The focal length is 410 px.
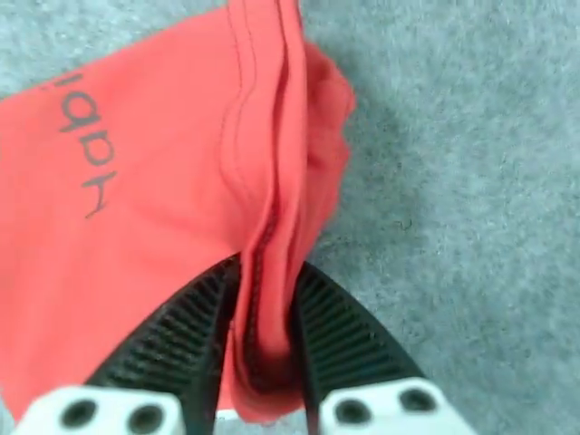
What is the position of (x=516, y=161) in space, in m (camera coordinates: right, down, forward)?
(0.099, -0.022, 0.177)

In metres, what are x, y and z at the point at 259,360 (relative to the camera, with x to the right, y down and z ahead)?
(-0.007, 0.043, 0.120)

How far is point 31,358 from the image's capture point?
0.523 ft

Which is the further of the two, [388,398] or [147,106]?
[147,106]

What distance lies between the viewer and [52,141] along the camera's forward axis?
15.9cm

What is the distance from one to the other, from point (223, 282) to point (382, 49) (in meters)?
0.118

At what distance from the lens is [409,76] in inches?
6.76

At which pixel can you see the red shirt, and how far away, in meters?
[155, 208], 0.160 meters

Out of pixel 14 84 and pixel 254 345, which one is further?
pixel 14 84

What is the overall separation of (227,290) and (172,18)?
117 millimetres

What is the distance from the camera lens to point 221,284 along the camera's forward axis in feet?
0.375

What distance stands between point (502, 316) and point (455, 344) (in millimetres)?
25

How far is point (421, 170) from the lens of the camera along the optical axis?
0.582 feet

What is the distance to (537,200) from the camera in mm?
180

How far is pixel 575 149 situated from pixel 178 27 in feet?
0.568

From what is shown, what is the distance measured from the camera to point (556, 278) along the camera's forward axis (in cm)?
18.5

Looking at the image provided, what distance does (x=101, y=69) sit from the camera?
0.521 ft

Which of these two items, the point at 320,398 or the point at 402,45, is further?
the point at 402,45
